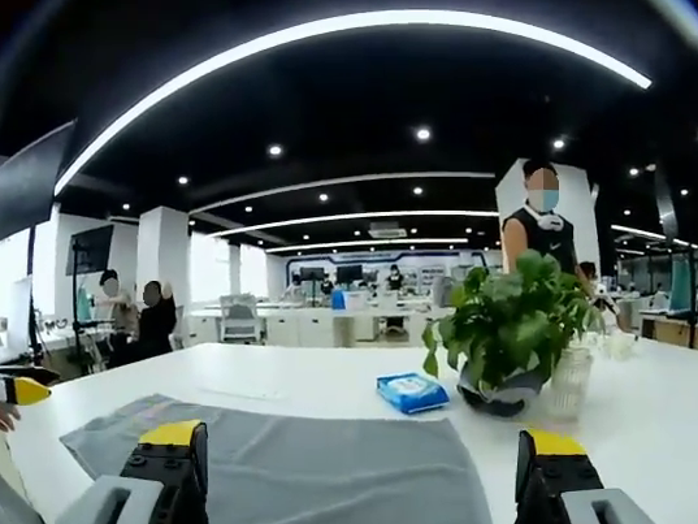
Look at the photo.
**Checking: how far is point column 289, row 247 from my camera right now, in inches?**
approximately 225.8in

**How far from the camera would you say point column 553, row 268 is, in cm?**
approximately 40.9cm

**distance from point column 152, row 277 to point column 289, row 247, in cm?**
approximately 290.9cm

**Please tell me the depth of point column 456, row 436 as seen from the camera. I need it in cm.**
approximately 36.4cm

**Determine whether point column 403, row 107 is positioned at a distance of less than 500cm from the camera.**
yes

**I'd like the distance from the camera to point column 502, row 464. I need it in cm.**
approximately 25.8cm

